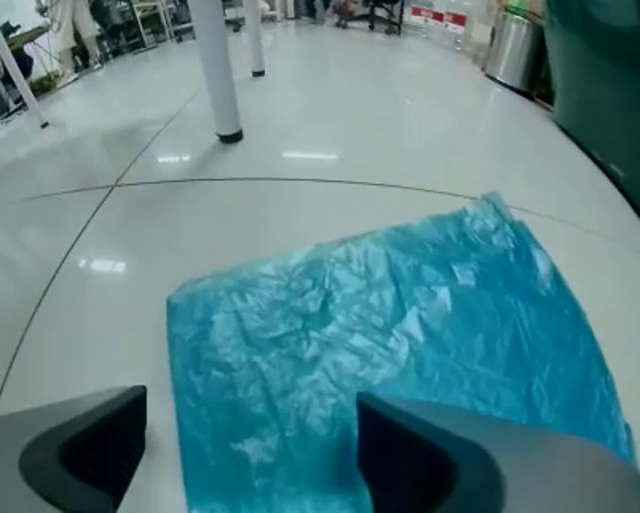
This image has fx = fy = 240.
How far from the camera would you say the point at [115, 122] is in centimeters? The camera sees the point at [115, 122] at a depth of 31.8cm.
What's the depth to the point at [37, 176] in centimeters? The distance from the camera to the point at [37, 176] is 21.2cm.
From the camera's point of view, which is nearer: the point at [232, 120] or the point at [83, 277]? Weighing the point at [232, 120] against the point at [83, 277] for camera distance, the nearer is the point at [83, 277].
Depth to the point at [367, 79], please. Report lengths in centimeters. Measured from the camera, the point at [367, 79] is 46.0cm away.
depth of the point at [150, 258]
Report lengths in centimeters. The point at [150, 258] sits 14.1cm from the camera.
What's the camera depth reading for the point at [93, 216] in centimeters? Measured from the camera, the point at [93, 216] is 16.2cm away.
